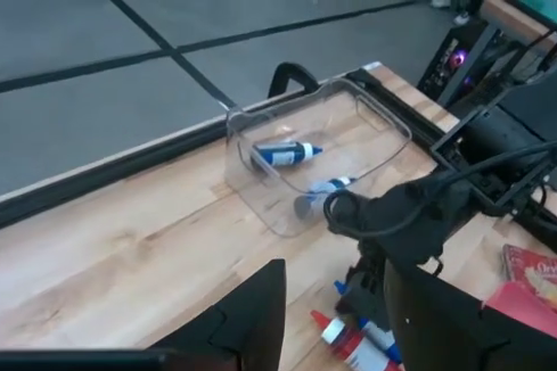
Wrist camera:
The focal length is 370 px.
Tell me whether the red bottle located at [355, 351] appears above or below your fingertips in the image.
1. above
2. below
2.

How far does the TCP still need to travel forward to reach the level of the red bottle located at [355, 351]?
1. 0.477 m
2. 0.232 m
2.

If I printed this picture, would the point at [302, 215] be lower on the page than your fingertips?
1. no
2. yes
1.

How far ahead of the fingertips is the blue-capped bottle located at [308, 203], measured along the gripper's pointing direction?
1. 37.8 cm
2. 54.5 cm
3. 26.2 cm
1.

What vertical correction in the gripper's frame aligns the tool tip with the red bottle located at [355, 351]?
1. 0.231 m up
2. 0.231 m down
2.

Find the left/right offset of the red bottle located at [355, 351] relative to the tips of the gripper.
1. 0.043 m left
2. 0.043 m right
2.

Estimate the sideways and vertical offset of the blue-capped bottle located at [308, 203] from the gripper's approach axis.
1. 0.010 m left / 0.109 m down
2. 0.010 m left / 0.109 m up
1.

